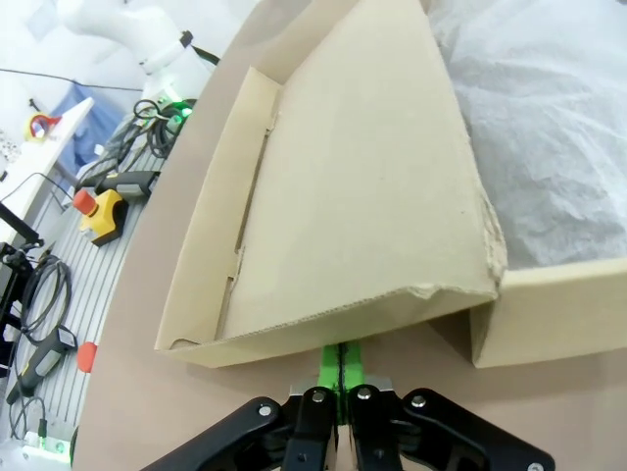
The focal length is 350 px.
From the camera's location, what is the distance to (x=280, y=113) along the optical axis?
362 millimetres

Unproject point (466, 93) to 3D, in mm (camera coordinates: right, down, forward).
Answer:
(100, -98, 202)

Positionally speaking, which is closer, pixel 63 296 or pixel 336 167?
pixel 336 167

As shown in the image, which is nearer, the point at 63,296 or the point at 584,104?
the point at 584,104

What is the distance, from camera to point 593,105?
0.135 metres

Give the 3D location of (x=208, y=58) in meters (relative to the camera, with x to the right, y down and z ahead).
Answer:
(-0.238, -0.419, 0.704)

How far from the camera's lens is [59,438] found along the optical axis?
0.374 meters

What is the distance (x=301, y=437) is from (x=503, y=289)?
68mm

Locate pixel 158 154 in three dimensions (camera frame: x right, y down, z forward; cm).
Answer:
(-30.6, -17.6, 64.0)

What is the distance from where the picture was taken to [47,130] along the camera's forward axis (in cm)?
89.2

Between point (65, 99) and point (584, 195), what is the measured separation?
7.884ft

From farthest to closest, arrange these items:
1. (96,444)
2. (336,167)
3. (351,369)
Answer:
1. (96,444)
2. (336,167)
3. (351,369)

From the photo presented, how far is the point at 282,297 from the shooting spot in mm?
194

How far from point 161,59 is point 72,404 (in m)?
0.654

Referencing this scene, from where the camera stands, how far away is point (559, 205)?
13.2 centimetres

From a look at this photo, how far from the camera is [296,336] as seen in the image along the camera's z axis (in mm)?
125

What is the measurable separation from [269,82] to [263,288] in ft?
0.925

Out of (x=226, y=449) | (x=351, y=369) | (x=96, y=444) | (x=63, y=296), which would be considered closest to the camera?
(x=226, y=449)

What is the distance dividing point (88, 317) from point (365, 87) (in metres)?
0.568

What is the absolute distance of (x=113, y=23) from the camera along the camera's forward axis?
499mm

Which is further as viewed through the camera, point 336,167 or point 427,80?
point 336,167

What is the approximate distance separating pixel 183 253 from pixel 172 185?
0.523 ft

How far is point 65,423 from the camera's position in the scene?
1.319ft
